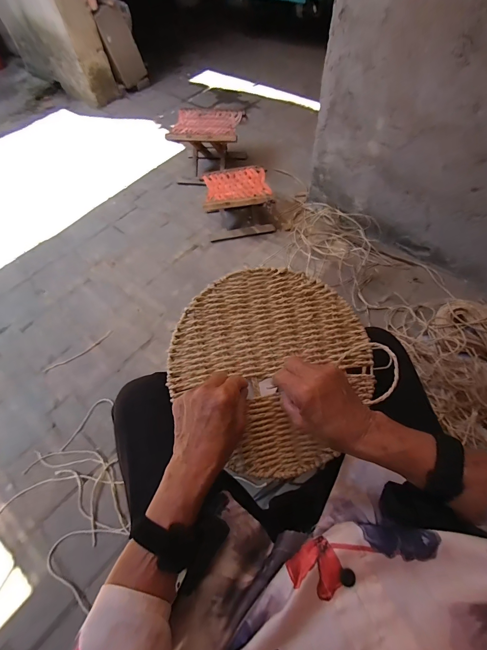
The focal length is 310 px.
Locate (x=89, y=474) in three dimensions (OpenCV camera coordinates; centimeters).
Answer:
(-43.0, 41.7, 86.3)

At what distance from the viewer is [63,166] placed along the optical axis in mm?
1919

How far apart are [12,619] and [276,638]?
84.1 cm

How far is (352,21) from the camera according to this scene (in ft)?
2.818

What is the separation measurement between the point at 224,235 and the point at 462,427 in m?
1.081

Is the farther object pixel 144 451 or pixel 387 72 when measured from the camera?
pixel 387 72

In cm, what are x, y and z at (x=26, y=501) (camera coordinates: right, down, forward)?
(-59.2, 48.2, 84.2)

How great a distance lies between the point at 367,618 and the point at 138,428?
11.79 inches

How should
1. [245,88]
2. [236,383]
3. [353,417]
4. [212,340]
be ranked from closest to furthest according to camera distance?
[353,417] → [236,383] → [212,340] → [245,88]

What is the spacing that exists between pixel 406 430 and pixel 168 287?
1.038 m

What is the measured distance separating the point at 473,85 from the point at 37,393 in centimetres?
152.1

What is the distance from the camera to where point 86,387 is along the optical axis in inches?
40.00

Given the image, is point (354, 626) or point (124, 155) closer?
point (354, 626)

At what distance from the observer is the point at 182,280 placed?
124.5 centimetres

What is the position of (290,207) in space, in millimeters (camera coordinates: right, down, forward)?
(214, -534, 1399)

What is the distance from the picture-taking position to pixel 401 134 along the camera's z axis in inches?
38.71

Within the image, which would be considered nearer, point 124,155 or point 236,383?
point 236,383

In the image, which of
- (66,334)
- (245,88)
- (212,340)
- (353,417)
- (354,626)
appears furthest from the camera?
(245,88)

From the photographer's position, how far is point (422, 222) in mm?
1131

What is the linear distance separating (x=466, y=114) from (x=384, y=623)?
1148 mm

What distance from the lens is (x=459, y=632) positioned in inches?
8.30

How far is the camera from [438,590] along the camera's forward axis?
0.787 ft

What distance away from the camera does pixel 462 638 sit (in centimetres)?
20.5
